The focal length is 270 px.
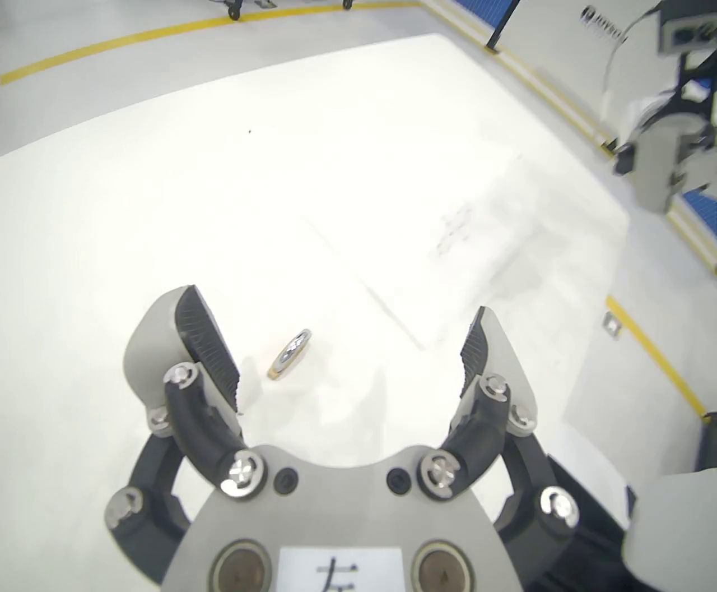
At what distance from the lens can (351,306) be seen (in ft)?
0.89

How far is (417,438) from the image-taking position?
0.25 meters

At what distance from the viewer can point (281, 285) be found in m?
0.26

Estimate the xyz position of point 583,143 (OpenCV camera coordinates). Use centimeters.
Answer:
(217.5, -142.0, 230.9)

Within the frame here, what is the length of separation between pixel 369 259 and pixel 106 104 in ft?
5.57

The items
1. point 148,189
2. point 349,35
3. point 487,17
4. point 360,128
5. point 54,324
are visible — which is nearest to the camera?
point 54,324

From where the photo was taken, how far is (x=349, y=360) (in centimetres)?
25.2

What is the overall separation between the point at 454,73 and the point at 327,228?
0.49 meters

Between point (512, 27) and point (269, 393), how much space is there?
11.489ft

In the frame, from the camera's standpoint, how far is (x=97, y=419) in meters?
0.18

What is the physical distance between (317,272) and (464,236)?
0.678 feet

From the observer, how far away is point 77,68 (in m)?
1.19

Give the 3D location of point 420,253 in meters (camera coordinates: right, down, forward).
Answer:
(0.087, -0.052, 0.319)

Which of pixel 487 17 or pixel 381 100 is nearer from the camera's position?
pixel 381 100

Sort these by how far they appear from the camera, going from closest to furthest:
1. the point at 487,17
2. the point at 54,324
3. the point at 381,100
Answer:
the point at 54,324 → the point at 381,100 → the point at 487,17

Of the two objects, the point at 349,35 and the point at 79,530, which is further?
the point at 349,35

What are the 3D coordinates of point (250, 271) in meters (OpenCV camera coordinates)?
(-0.093, -0.025, 0.255)

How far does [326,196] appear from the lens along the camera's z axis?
31.2 centimetres

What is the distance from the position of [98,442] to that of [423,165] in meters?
0.45

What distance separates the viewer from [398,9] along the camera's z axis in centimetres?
224.6

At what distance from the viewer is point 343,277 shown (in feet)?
0.92

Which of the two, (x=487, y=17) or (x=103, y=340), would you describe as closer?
(x=103, y=340)

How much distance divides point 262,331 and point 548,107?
3405mm
